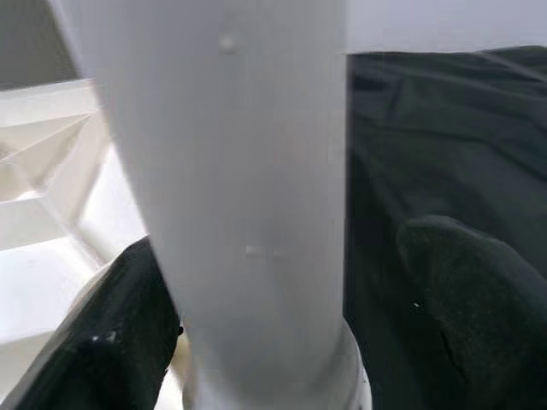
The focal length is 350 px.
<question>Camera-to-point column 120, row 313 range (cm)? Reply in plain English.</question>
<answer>Maybe 6.1 centimetres.</answer>
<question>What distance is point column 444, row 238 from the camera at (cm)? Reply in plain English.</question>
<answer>Around 7.5 centimetres.</answer>
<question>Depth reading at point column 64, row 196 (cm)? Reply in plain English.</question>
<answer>About 26.2 centimetres.</answer>
